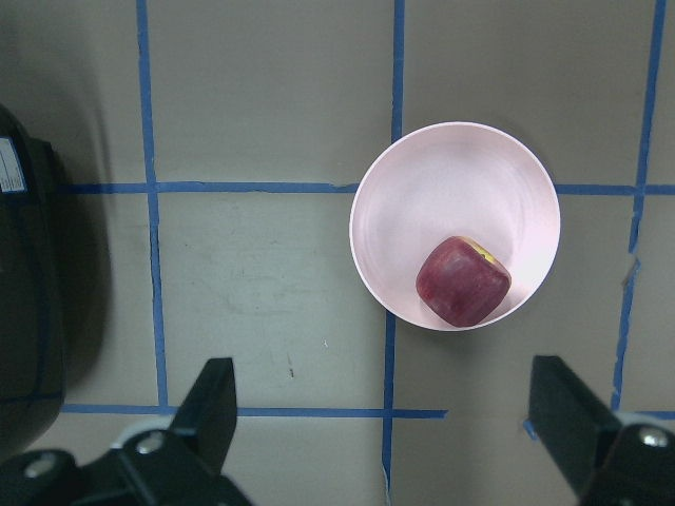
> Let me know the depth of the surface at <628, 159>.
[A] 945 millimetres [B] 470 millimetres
B
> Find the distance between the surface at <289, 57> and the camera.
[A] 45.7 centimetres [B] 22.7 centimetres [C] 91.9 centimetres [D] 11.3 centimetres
A
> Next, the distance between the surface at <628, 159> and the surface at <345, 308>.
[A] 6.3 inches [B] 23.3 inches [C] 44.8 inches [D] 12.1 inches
D
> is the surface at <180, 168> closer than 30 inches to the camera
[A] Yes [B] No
A
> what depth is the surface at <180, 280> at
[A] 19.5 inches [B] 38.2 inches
A
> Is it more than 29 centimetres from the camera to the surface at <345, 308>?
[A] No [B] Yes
B
